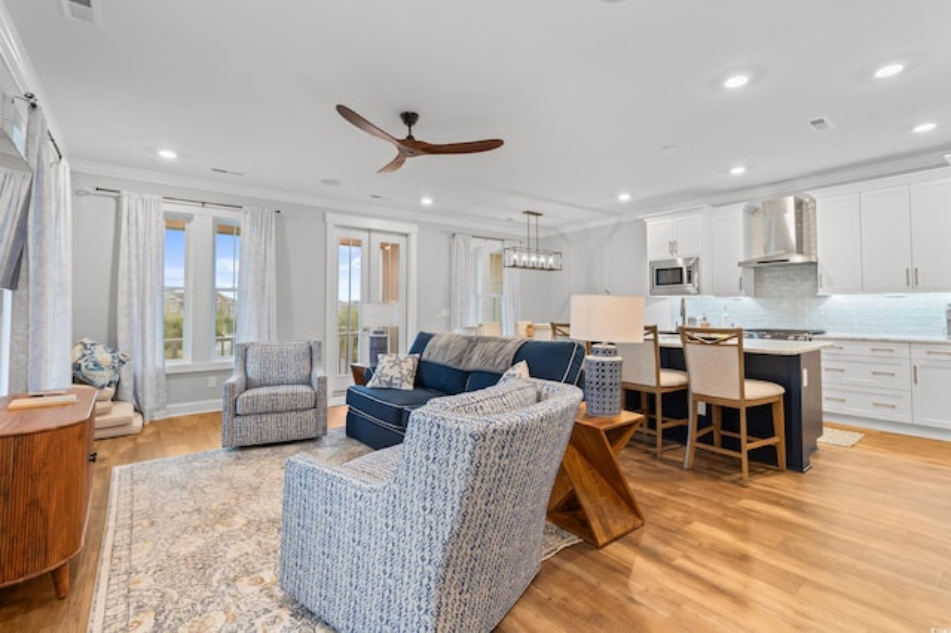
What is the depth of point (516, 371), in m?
2.80
